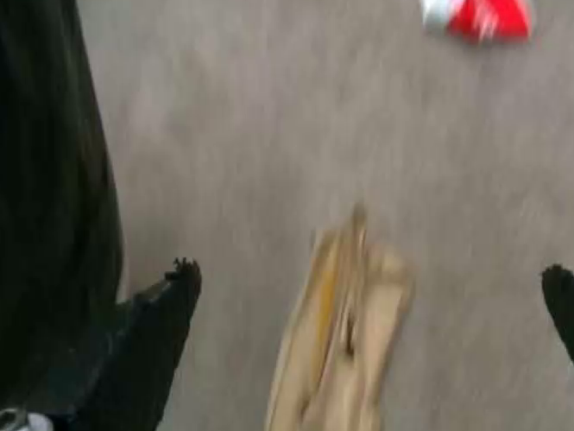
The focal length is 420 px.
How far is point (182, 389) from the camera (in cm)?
36.5
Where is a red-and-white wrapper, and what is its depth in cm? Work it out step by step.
Pixel: (477, 3)
Opposite edges: (421, 3), (531, 3)
Size in the image = 531 - 421 = 110 px
Real size ~ 11.1 cm
Distance = focal length * real size / size in the image = 420 * 11.1 / 110 = 42.4 cm
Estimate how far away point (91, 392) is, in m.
0.077
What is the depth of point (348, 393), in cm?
30.9
